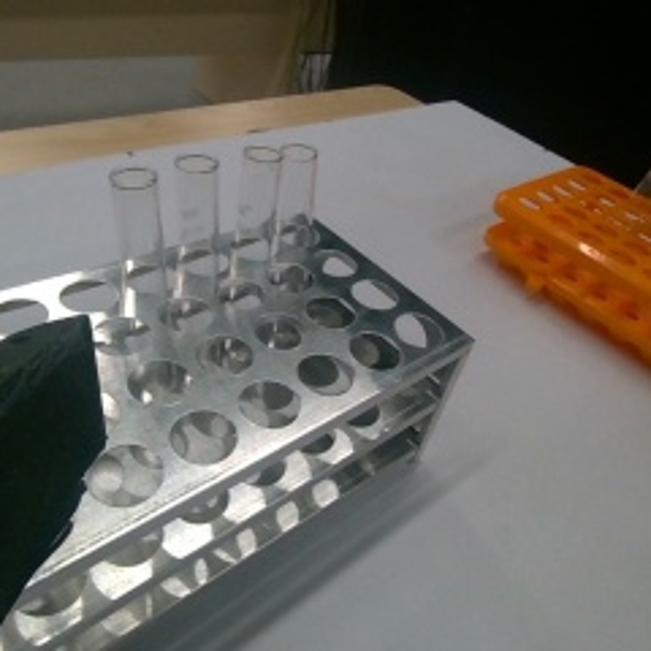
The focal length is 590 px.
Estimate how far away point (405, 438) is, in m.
0.253
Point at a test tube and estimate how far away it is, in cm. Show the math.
Position in the image: (131, 180)
Endpoints: (133, 170), (143, 292)
Apparent size = √((143 - 133)² + (292 - 170)²) = 122 px
Real size ≈ 4.2 cm
Depth = focal length · real size / apparent size = 590 · 4.2 / 122 = 20.3 cm
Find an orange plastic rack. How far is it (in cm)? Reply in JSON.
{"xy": [641, 269], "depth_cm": 34.6}
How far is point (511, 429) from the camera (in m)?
0.295
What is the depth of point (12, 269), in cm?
31.1
